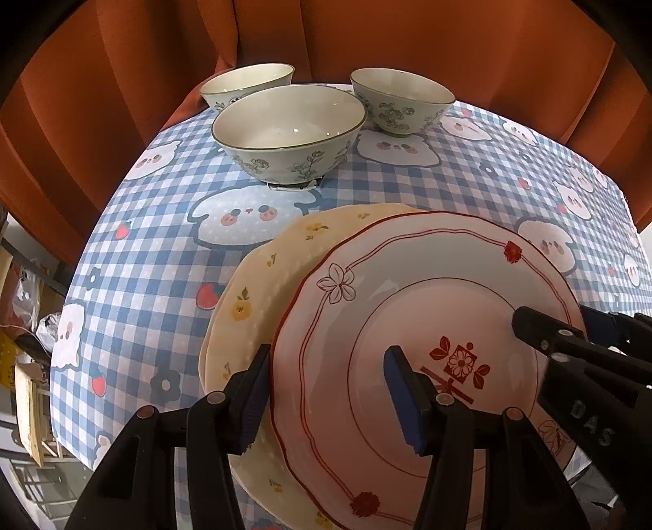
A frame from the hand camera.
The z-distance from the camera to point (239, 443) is 63 millimeters.
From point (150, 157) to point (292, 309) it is 346 millimeters.
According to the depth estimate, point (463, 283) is 133 millimeters from the camera.
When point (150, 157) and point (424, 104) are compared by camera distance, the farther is point (150, 157).
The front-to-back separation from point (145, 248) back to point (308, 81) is 144 millimeters.
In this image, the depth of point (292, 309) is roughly 115 millimeters.
